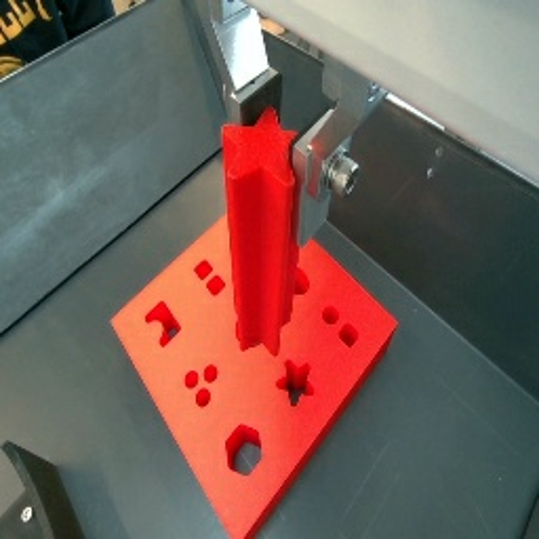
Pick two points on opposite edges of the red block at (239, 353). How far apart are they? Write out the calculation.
Real size ≈ 23.1 cm
Edges: (161, 276), (322, 436)
Size in pixels = √((322 - 161)² + (436 - 276)²) = 227 px
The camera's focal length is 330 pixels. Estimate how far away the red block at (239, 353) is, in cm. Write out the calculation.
Distance from the camera = focal length · real size / size in pixels = 330 · 23.1 / 227 = 33.6 cm
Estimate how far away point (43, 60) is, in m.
0.46
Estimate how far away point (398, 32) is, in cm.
6.5
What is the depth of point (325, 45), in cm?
7.8
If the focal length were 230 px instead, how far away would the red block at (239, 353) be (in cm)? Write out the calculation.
Distance from the camera = focal length · real size / size in pixels = 230 · 23.1 / 227 = 23.4 cm
